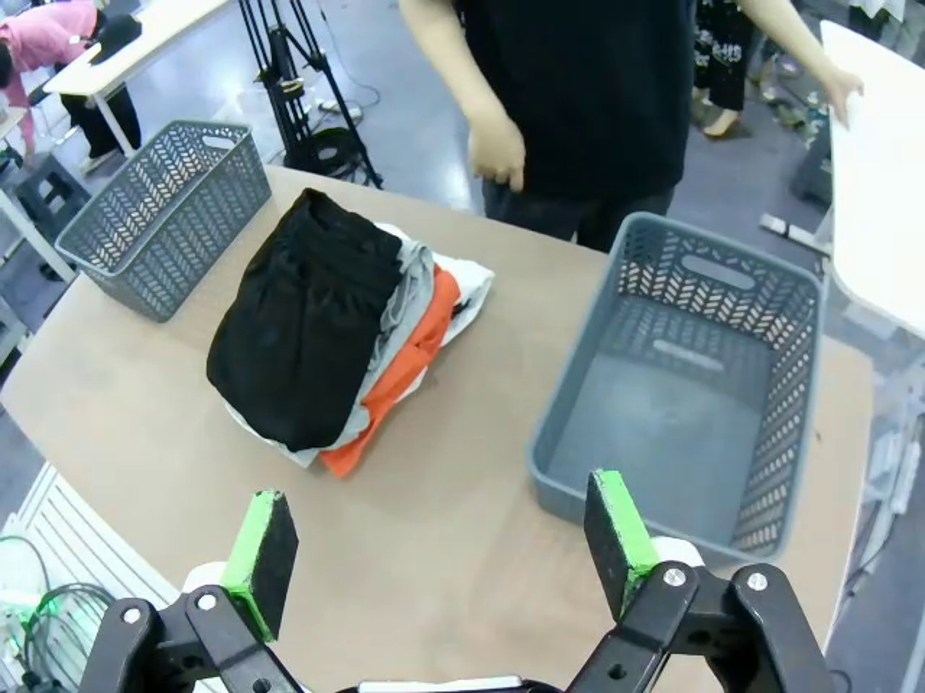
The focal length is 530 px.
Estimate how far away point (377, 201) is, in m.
0.738
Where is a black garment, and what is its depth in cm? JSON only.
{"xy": [305, 325], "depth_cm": 44.8}
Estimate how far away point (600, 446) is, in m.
0.520
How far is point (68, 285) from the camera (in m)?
2.037
